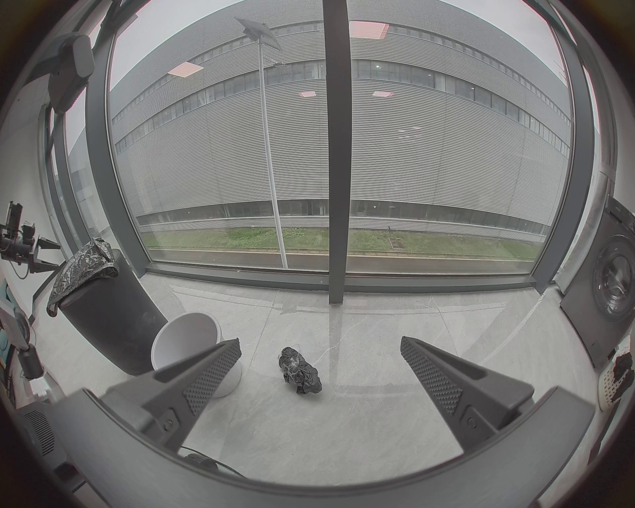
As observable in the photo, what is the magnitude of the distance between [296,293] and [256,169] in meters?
0.60

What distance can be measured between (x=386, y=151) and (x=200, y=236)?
102.4cm

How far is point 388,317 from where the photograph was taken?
2.264 feet

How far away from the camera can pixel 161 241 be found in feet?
3.08

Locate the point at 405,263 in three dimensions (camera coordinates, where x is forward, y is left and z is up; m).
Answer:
(0.799, -0.447, -0.047)

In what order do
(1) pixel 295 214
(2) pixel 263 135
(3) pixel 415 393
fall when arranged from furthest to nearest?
(1) pixel 295 214
(2) pixel 263 135
(3) pixel 415 393

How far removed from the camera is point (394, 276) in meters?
0.83

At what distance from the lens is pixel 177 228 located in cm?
86.9

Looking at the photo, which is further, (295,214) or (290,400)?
(295,214)

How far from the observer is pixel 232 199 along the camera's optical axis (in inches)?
29.21

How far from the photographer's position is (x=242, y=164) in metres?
0.65

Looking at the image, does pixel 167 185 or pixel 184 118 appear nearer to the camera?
pixel 184 118

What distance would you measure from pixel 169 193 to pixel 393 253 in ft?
4.05

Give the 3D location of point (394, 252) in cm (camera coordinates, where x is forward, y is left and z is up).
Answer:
(77.2, -37.1, 1.0)

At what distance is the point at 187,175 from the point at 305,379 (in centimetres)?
101.5

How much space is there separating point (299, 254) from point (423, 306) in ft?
2.15

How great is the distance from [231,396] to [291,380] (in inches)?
8.90

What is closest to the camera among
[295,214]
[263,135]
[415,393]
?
[415,393]

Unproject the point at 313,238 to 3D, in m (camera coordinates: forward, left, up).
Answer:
(0.802, 0.014, 0.075)

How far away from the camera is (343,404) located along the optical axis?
425 millimetres

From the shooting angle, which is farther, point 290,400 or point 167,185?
point 167,185

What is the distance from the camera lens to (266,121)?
1.785ft

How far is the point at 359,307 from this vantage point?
74.8 cm
